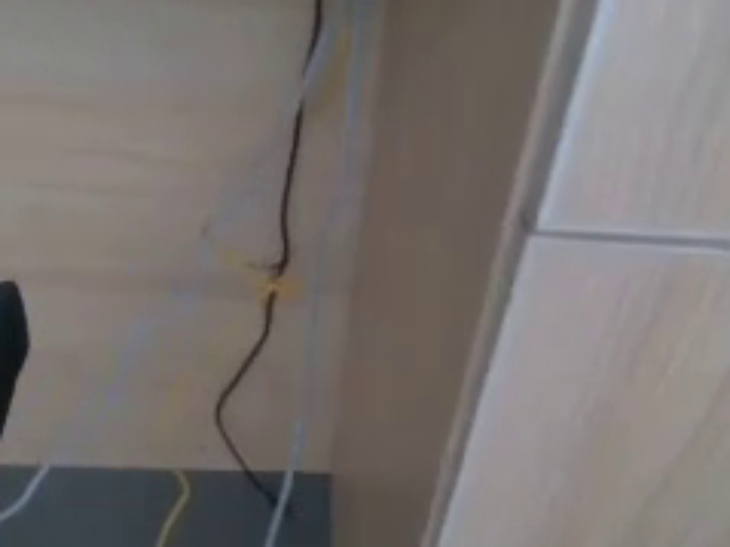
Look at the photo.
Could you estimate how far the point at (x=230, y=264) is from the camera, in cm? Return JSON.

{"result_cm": 99.0}

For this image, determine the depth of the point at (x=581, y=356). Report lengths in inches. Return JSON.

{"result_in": 15.5}

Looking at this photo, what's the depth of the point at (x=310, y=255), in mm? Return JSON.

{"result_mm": 974}

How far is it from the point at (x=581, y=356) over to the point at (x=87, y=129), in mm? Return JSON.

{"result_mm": 613}

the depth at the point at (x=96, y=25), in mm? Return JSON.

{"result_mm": 832}

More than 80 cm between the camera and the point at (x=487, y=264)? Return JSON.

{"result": false}

